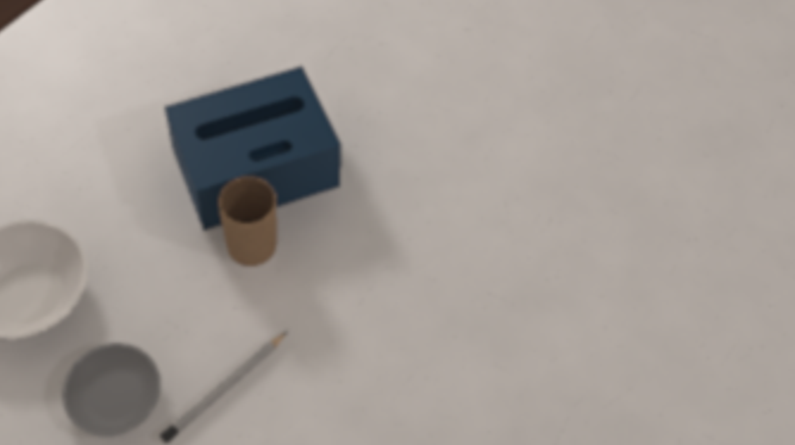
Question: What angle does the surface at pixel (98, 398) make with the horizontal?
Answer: 1°

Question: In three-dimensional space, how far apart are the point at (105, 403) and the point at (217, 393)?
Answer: 8.8 cm

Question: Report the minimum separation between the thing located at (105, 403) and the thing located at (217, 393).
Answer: 1.6 cm

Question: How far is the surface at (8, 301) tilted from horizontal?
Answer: 1°

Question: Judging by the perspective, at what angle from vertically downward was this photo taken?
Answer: 32°

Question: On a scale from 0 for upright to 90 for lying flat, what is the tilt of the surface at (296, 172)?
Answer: 1°

